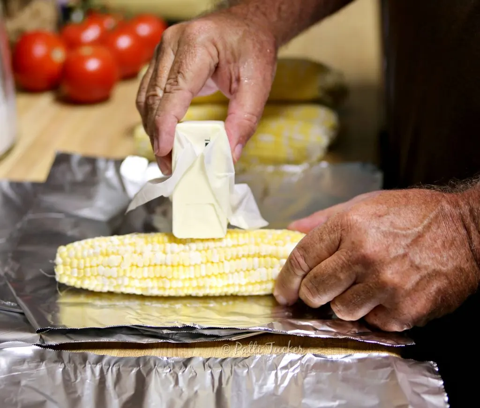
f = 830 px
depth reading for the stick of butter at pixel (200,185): 23 inches
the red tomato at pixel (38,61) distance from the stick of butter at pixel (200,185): 14 inches
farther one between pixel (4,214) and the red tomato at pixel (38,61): the red tomato at pixel (38,61)
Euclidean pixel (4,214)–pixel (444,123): 14 inches
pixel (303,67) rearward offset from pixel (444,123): 7 inches
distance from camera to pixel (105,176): 28 inches
